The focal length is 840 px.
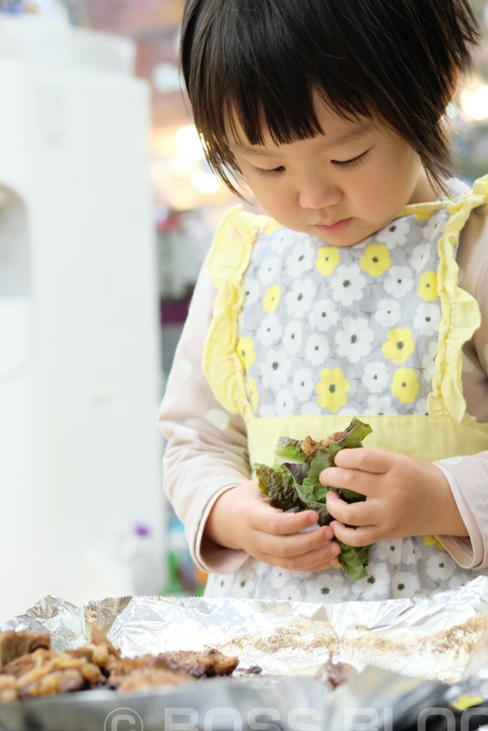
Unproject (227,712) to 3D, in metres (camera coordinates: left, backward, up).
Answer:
(0.01, -0.36, -0.15)

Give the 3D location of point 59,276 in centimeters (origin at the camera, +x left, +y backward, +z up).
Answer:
(39, -179, 19)

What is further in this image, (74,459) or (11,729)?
(74,459)

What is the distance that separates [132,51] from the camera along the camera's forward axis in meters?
1.97

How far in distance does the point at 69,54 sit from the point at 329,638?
155 cm

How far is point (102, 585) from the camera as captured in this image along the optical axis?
182 cm

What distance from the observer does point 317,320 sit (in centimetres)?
83

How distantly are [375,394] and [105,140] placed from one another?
129 cm

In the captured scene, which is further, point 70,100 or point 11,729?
point 70,100

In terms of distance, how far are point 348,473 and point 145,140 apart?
4.89 feet

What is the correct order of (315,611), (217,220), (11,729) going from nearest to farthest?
(11,729) → (315,611) → (217,220)

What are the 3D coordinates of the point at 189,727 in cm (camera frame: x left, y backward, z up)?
(2, -36, -16)

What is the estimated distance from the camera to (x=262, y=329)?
0.86 metres

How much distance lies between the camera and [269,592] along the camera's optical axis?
0.78 metres

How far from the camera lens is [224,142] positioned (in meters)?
0.73

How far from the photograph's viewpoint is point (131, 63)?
197 cm

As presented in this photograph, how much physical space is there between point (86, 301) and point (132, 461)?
385 millimetres

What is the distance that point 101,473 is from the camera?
1873 millimetres

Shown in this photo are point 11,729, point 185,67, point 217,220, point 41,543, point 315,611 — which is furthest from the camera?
point 217,220

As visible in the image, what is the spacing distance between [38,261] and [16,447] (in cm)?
39

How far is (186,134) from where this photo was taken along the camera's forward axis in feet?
7.58

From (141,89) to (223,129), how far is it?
1.31 m

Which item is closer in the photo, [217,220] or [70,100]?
[70,100]
